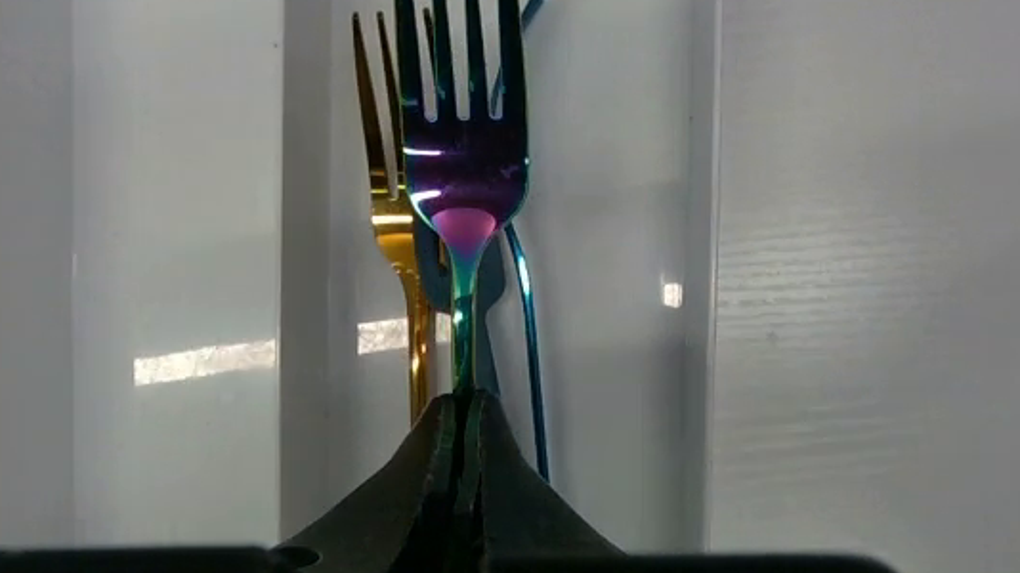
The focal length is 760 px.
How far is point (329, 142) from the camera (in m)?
0.218
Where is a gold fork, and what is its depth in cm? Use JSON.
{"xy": [396, 220], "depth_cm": 19.8}
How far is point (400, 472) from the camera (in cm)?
10.3
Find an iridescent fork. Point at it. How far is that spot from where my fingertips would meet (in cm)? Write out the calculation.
Where the fingertips would meet: at (468, 410), depth ≈ 14.9 cm
Iridescent fork: at (467, 165), depth ≈ 14.8 cm
Ahead = object depth - fingertip depth = 14.8 - 14.9 = -0.1 cm
Right of the fingertips ≈ 0.0 cm
Down from the fingertips ≈ -4.8 cm
Total distance = √(ahead² + right² + down²) = √((-0.1)² + 0.0² + (-4.8)²) = 4.8 cm
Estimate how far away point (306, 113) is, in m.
0.213
